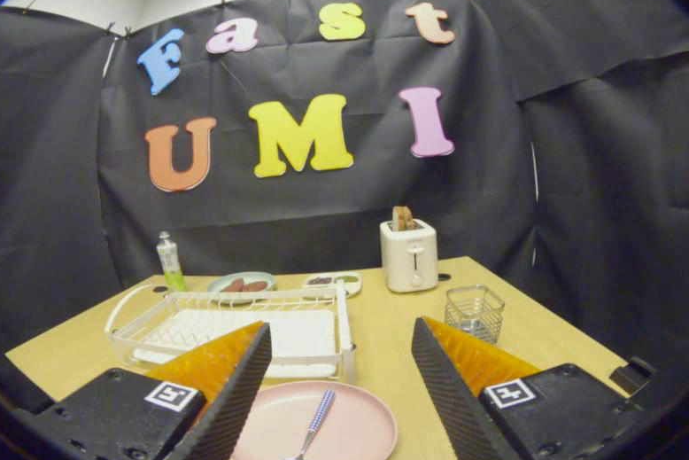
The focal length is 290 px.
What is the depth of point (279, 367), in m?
0.351
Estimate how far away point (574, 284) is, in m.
0.690
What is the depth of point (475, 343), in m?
0.105
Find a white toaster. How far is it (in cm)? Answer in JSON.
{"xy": [411, 244], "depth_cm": 61.8}
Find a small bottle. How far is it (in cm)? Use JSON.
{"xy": [167, 248], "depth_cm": 66.6}
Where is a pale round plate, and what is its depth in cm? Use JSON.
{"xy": [364, 419], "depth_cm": 23.5}
